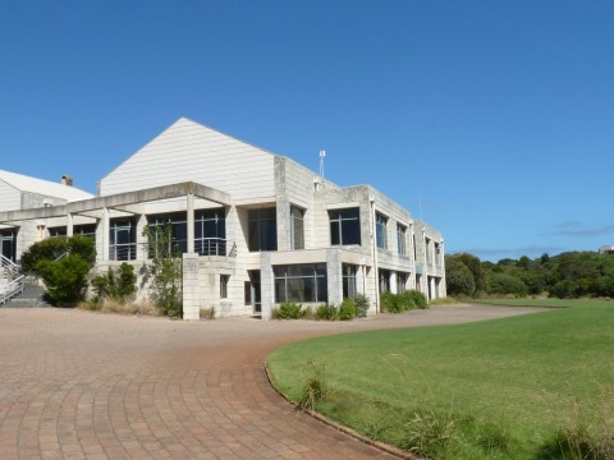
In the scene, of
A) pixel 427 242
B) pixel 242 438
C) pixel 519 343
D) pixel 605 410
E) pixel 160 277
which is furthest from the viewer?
pixel 427 242

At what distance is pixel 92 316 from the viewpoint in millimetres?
24778

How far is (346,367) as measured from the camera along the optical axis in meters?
9.78

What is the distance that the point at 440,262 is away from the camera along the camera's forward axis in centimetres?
6071

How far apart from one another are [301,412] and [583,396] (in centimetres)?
330

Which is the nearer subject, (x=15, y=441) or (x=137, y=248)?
(x=15, y=441)

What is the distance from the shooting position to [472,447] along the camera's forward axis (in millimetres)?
5681

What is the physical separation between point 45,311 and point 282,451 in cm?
2356

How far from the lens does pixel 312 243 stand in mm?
35322

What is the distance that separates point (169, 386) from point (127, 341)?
734 centimetres

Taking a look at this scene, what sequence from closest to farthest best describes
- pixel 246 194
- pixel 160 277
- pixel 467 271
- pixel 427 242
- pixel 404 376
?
pixel 404 376, pixel 160 277, pixel 246 194, pixel 427 242, pixel 467 271

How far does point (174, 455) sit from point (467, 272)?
6448 centimetres

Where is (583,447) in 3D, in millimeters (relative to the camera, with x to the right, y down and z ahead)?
(2374, 1876, 5239)

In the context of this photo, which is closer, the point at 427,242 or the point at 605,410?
the point at 605,410

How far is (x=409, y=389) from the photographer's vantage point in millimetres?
7843

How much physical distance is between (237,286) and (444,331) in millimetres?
17935

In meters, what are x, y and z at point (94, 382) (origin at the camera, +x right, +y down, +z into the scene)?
(-3.40, 2.44, 9.21)

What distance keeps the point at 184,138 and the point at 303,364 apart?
26.7 m

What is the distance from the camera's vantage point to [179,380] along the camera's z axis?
376 inches

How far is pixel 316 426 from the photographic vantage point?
22.9 feet

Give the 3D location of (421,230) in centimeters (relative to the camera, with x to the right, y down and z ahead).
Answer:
(981, 6, 5150)

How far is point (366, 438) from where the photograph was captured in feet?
20.9

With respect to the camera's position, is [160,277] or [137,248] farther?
[137,248]
